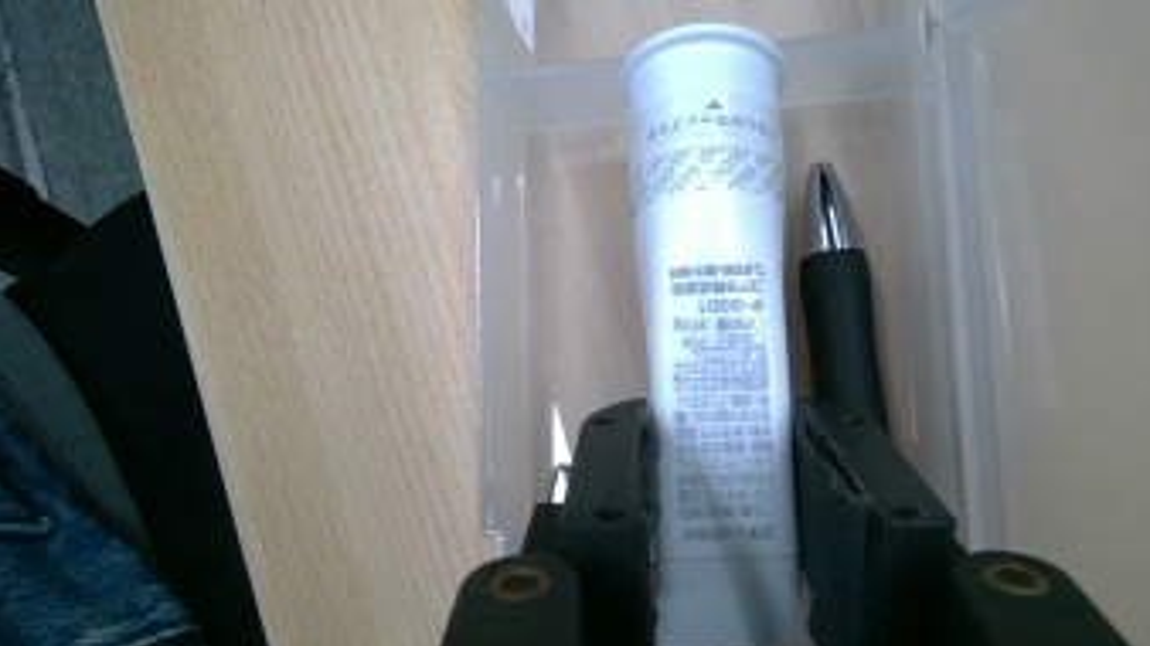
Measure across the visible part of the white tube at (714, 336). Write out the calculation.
Real size ≈ 1.7 cm
Opposite edges: (646, 339), (782, 334)
Apparent size = sqrt((782 - 646)^2 + (339 - 334)^2) = 136 px
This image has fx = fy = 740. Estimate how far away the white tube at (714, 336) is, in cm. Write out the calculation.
Distance from the camera = focal length * real size / apparent size = 740 * 1.7 / 136 = 9.2 cm
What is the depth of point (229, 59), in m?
0.148
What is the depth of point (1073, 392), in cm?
12.2
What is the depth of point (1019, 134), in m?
0.127
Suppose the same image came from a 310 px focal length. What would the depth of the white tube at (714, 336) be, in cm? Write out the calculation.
Distance from the camera = focal length * real size / apparent size = 310 * 1.7 / 136 = 3.9 cm
